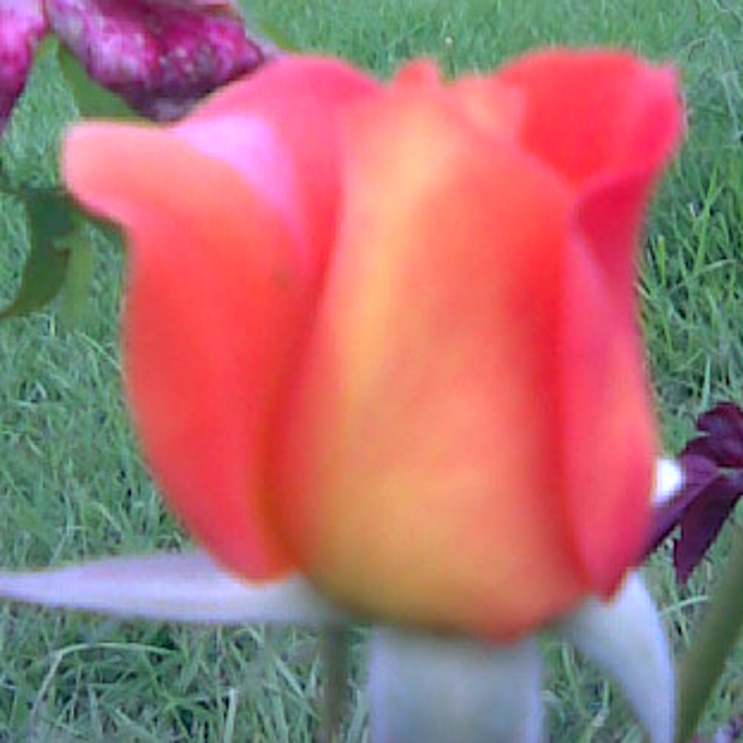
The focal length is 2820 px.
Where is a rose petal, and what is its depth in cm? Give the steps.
Location: (434, 382)
Edge pixels: (434, 91), (434, 625)
Apparent size = 625 - 91 = 534 px
Physical size: about 5.4 cm
Depth = focal length * physical size / apparent size = 2820 * 5.4 / 534 = 28.5 cm
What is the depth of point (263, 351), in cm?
28.6
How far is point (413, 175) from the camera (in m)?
0.282
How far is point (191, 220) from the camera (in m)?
0.281
